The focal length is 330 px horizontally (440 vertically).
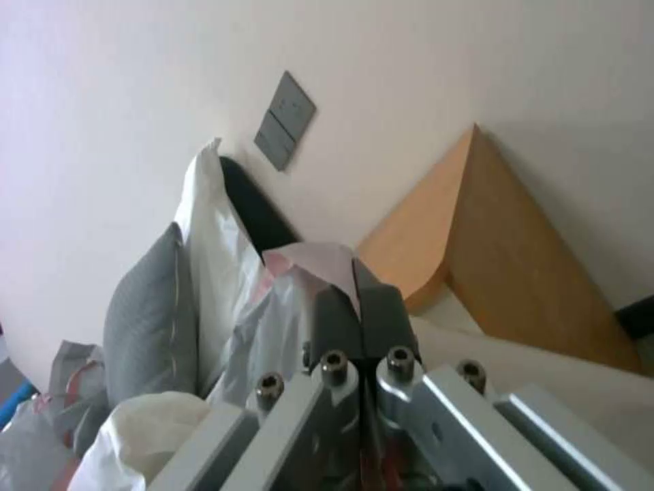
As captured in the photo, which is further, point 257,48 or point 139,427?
point 257,48

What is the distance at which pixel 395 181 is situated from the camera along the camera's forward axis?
67.5 centimetres

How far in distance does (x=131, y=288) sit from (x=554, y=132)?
32.40 inches

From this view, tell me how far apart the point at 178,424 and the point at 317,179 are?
46.5cm

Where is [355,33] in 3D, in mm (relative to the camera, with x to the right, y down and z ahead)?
(46, -283, 587)

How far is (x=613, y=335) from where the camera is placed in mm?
555

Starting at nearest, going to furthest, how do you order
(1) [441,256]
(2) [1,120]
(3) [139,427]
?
(1) [441,256] → (3) [139,427] → (2) [1,120]

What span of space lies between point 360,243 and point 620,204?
0.464 meters

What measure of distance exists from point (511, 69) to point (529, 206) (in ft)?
0.556

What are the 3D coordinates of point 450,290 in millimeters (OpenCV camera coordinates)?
(125, 34, 341)

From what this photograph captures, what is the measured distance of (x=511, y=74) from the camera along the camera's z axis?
1.678 ft

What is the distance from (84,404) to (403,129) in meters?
0.801

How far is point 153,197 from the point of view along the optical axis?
42.08 inches

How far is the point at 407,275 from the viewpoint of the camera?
397mm

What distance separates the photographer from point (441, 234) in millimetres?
381

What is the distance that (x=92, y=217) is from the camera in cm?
130.9

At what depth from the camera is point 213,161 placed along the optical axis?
2.582 feet

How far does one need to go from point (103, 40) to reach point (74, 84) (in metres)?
0.221

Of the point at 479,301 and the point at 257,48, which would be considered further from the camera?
the point at 257,48

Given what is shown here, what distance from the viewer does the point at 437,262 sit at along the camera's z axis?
0.344 m

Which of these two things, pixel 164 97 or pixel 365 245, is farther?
pixel 164 97

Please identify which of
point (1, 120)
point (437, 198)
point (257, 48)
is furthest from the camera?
point (1, 120)

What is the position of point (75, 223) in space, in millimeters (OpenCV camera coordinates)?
(-1078, -72, 1394)
